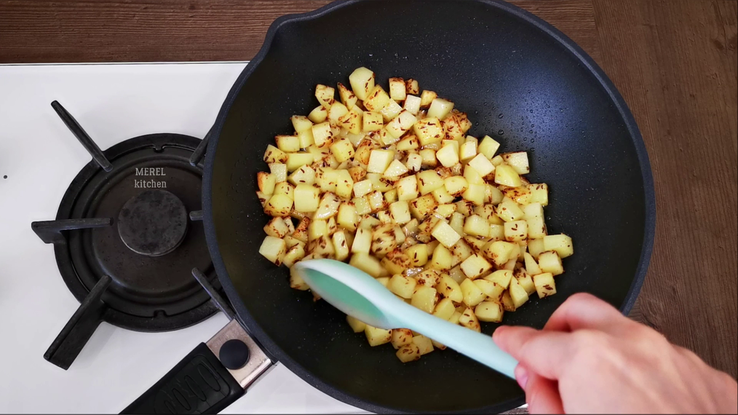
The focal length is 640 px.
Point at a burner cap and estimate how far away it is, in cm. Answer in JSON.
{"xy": [152, 222], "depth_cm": 48.3}
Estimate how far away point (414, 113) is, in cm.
56.1
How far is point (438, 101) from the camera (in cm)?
55.7
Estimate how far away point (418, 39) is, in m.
0.546
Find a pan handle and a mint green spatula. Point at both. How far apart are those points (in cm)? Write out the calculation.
Pan handle: pixel (206, 375), depth ≈ 43.7 cm
Mint green spatula: pixel (395, 310), depth ≈ 42.4 cm
Difference across the image ≈ 13.7 cm
Depth difference = 43.7 - 42.4 = 1.3 cm
Straight-line distance = √(difference across the image² + depth difference²) = √(13.7² + 1.3²) = 13.8 cm
